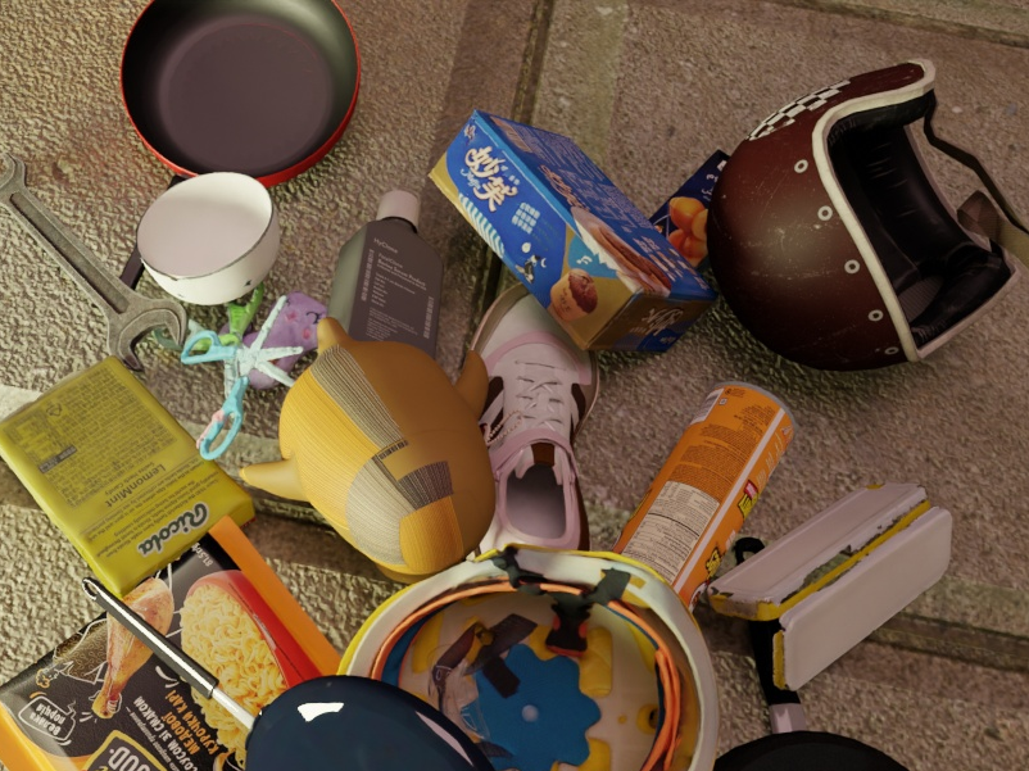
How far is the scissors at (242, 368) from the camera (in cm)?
88.8
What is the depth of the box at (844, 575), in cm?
86.7
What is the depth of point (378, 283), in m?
0.940
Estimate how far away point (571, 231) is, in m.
0.916
